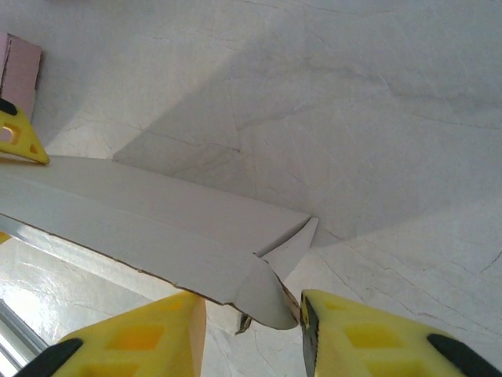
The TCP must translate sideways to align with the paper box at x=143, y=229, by 38 mm to the left.
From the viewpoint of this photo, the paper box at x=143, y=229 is 107 mm away.
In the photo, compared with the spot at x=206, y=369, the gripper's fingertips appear higher.
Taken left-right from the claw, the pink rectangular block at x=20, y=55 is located 222 mm to the left.
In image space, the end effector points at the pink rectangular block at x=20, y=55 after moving up.
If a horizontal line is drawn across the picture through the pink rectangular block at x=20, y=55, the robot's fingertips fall below it.
